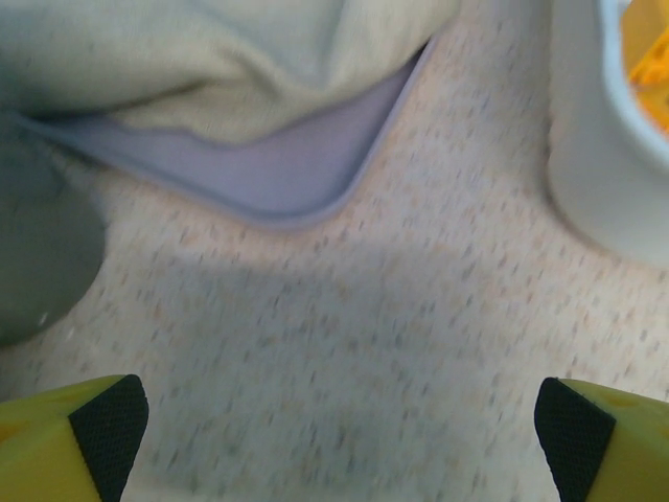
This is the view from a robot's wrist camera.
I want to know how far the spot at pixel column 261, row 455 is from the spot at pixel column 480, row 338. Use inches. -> 3.5 in
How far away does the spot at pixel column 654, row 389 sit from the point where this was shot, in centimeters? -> 14.6 cm
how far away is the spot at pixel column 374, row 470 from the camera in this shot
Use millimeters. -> 136 mm
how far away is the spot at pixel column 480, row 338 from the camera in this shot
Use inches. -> 6.1 in
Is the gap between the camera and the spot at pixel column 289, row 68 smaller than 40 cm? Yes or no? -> Yes
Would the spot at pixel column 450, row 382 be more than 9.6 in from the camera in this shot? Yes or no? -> No
